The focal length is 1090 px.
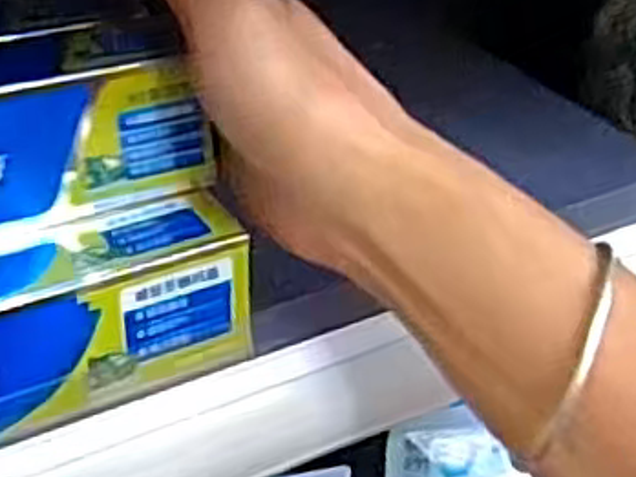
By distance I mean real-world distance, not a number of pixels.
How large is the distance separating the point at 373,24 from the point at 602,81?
0.546 ft

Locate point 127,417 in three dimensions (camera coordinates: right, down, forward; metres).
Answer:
(-0.057, 0.053, 0.329)

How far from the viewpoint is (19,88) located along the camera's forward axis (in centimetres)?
30.3

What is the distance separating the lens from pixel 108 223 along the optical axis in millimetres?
325

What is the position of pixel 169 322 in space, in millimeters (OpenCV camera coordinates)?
(-44, 24, 322)

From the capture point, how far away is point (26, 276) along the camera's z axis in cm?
30.3

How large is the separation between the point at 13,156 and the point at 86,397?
73 mm

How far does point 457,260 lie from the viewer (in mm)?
284

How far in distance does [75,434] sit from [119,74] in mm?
106

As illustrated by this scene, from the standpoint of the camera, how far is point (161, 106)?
1.061ft

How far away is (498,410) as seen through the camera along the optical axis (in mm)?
295

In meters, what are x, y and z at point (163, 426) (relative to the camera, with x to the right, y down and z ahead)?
(-0.047, 0.057, 0.337)

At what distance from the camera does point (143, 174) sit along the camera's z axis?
33.1 centimetres

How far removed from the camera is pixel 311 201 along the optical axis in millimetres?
298

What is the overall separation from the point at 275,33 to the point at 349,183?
4.4cm

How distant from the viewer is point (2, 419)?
30.6 centimetres

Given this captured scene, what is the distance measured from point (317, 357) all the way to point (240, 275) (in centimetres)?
4.4
